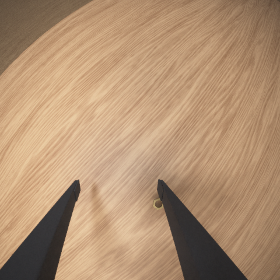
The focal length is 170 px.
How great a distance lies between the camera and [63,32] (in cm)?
20.6

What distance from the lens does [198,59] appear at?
0.617 ft

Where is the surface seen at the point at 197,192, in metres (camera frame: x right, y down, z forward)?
(0.056, 0.049, 0.149)

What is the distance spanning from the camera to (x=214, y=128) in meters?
0.165

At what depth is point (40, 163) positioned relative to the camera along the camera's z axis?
6.11 inches

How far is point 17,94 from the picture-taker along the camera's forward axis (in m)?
0.178

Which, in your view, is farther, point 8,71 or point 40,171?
point 8,71

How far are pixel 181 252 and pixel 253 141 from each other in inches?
5.93

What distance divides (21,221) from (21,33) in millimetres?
1861

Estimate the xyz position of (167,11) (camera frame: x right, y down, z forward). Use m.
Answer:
(0.053, -0.210, 0.216)

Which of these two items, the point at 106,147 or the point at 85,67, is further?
the point at 85,67

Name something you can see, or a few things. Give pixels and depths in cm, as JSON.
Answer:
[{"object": "nut", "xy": [154, 204], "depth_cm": 14.2}]

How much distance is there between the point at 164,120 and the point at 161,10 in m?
0.201

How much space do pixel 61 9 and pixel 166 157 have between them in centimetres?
187.7

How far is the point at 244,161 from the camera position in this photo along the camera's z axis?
15.6 cm

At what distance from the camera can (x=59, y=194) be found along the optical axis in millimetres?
147

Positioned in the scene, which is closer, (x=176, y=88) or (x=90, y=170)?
(x=90, y=170)

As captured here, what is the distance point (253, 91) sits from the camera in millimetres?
177
